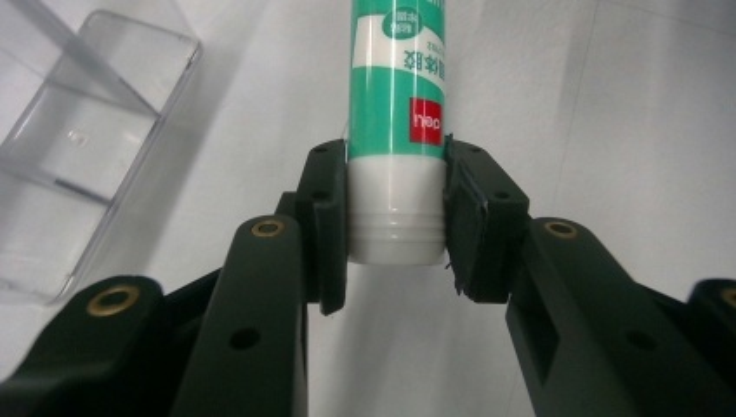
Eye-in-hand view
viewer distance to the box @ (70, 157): 0.16 m
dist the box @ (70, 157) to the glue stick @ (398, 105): 0.15 m
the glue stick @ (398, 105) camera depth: 0.08 m
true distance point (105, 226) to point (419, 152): 0.14 m
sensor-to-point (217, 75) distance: 0.17 m
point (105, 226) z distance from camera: 0.15 m
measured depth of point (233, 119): 0.16 m
